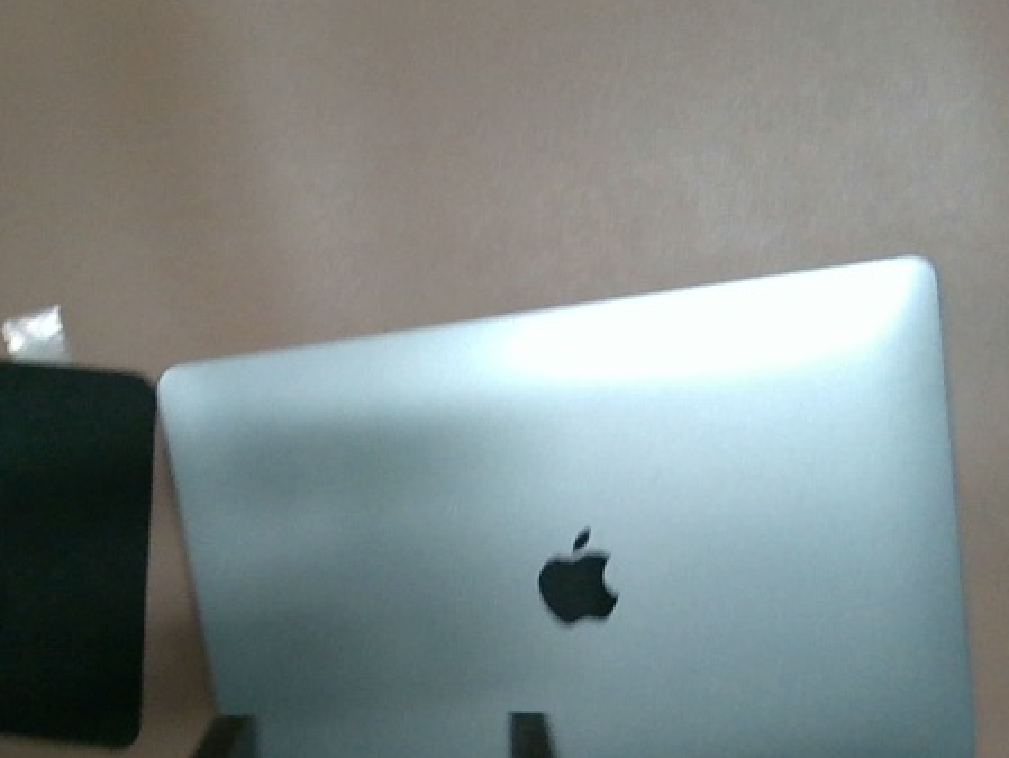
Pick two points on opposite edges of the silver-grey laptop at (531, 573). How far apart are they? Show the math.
Physical span ≈ 30.4 cm
Edges: (202, 620), (954, 513)
Span in the image = sqrt((954 - 202)^2 + (620 - 513)^2) = 760 px
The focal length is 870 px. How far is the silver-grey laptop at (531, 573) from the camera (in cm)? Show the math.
Depth = focal length * physical span / span in the image = 870 * 30.4 / 760 = 34.8 cm
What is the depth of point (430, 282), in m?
0.344
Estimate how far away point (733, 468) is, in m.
0.341
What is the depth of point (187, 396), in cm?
34.4
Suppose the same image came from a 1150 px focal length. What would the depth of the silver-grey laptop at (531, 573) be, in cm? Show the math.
Depth = focal length * physical span / span in the image = 1150 * 30.4 / 760 = 46.0 cm
